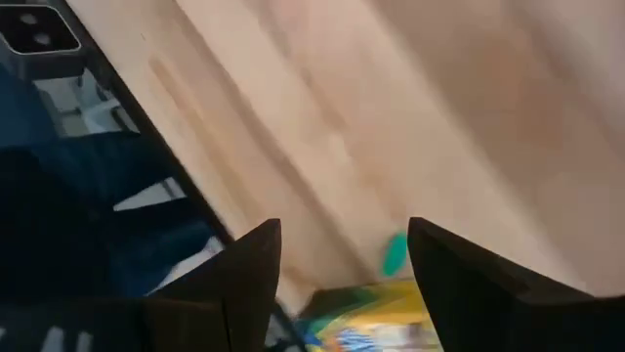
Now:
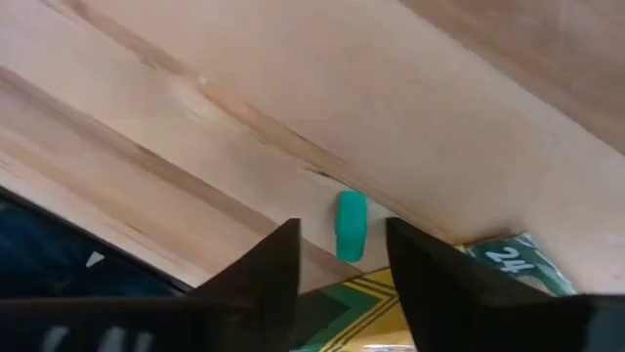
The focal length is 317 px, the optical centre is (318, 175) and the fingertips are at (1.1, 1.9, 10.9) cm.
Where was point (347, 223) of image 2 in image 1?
[392, 252]
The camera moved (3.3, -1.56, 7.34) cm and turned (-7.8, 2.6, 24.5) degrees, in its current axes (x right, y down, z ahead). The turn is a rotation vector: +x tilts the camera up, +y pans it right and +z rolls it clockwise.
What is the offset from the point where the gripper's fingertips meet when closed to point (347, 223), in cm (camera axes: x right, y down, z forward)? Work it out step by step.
Match in image 1: (392, 252)
Lens distortion: small
With the camera's turn undone = (392, 252) rotated by (7.8, -2.6, -24.5) degrees = (392, 175)
Parallax in y = 175 − 223 = -48 px
Pixels from centre = 175 − 175 = 0 px
Depth = (focal length × move down − pixels from centre × move ahead) ÷ parallax = (317 × (-1.56) − 0 × 7.34) ÷ (-48) = (-494.52 − 0) ÷ (-48) = -494.52 ÷ (-48) = 10.3 cm
Right of the camera = (x − centre x) × depth ÷ focal length = (347 − 318) × 10.3 ÷ 317 = 0.9 cm
Down from the camera = (y − centre y) × depth ÷ focal length = (223 − 175) × 10.3 ÷ 317 = 1.6 cm
Offset = (right, down, depth) − fingertips = (0.9, 1.6, 10.3) − (1.1, 1.9, 10.9) = (-0.2, -0.3, -0.6) cm
Between the fingers? yes
